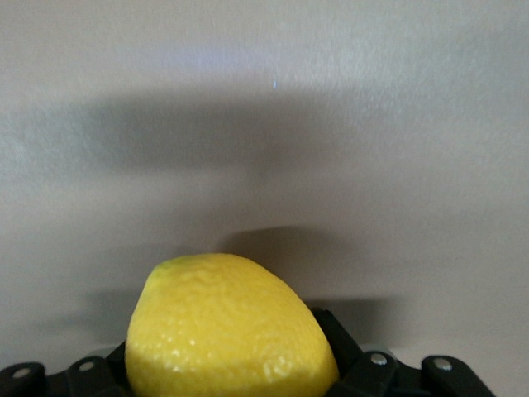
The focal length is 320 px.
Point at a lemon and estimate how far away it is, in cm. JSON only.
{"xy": [219, 328], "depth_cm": 9.9}
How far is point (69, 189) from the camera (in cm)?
13.7
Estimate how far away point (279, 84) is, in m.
0.121
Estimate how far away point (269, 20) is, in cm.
11.6
